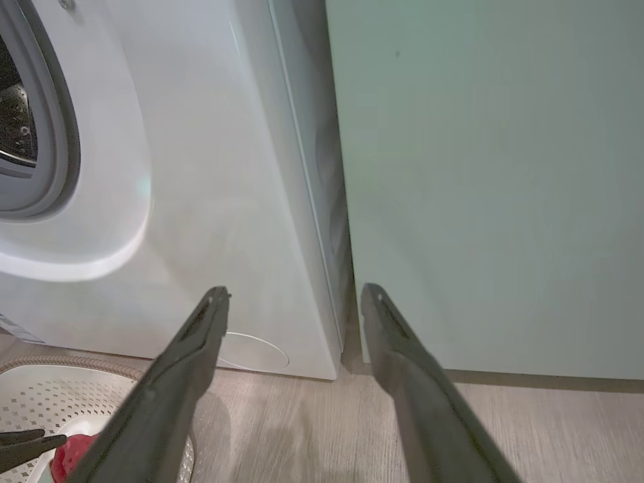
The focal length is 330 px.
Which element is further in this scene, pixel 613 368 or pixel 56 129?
pixel 613 368

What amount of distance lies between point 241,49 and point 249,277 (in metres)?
0.184

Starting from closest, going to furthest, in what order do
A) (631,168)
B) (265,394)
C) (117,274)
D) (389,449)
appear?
(631,168), (117,274), (389,449), (265,394)

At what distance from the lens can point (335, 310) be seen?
14.08 inches

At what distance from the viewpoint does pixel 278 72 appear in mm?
173

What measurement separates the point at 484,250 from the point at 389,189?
84mm

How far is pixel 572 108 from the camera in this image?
0.163m

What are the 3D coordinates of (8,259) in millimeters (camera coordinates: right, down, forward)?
(-375, 22, 351)

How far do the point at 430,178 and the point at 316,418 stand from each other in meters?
0.361

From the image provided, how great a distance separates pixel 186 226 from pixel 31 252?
0.251 m

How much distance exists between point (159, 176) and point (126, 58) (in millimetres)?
75

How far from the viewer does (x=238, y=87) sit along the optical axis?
0.541 feet

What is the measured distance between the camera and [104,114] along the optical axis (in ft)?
0.674

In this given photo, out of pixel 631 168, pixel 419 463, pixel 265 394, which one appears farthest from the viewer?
pixel 265 394

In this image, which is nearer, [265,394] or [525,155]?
[525,155]

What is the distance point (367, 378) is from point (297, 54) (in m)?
0.414

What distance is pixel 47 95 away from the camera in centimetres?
19.8

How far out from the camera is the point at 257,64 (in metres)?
0.161

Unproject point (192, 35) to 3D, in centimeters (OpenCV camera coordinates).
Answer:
(-6.1, -9.8, 14.8)

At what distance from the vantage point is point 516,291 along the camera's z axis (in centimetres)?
26.3

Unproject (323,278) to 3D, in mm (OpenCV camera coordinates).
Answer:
(1, 35, 304)

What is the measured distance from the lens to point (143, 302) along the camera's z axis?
352 millimetres

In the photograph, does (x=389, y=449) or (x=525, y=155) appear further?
(x=389, y=449)
